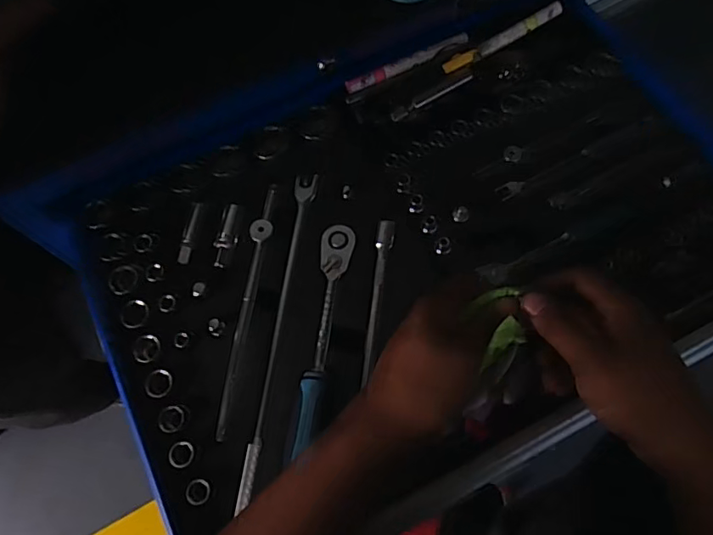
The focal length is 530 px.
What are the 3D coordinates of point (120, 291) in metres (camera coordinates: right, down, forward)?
(-0.217, 0.022, 0.489)

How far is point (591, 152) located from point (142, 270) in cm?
44.9

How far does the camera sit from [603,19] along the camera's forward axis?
1.820ft

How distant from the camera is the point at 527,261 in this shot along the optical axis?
0.490m

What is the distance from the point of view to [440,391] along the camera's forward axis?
1.134 feet

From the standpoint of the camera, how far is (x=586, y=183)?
0.519 m

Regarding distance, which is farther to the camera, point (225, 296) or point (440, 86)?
point (440, 86)

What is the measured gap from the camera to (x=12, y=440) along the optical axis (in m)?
1.302

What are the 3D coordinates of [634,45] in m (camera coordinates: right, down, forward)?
(0.282, -0.226, 0.541)

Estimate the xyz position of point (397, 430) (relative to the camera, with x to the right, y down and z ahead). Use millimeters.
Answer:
(26, 105, 343)

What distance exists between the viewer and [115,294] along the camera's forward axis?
0.488 m

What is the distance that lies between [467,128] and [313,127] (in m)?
0.156

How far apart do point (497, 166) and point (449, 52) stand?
13.8 centimetres

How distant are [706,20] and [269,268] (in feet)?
1.534

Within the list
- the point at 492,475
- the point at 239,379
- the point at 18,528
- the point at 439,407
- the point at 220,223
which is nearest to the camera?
the point at 439,407

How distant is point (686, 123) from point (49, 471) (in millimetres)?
1496

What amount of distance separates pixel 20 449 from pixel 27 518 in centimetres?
16.7

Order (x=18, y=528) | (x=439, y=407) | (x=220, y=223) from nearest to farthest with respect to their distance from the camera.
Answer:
(x=439, y=407), (x=220, y=223), (x=18, y=528)

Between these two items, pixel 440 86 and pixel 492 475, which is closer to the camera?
pixel 492 475

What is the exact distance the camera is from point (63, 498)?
4.375 feet

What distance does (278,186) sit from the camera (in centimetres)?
53.1

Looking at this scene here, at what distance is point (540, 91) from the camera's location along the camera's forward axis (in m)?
0.550

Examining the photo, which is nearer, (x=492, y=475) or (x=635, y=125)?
(x=492, y=475)
